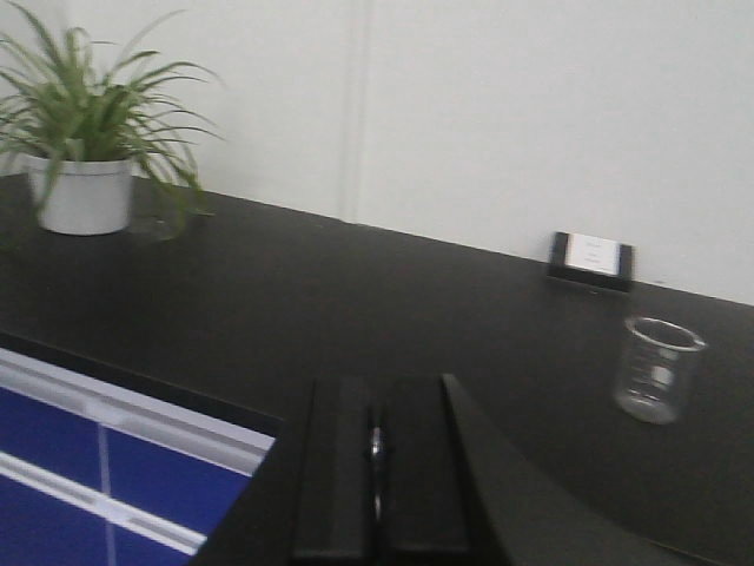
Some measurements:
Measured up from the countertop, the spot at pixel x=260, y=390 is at 0 centimeters.
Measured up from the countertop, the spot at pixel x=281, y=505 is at 28 centimeters.
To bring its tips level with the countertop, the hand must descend 28 centimeters.
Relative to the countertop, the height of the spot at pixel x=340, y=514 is 29 centimeters.
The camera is 34 centimeters above the countertop.
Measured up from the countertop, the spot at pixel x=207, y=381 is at 0 centimeters.
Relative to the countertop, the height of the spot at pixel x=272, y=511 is 28 centimeters.
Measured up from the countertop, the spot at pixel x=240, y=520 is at 28 centimeters.
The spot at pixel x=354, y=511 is 29 centimeters above the countertop.
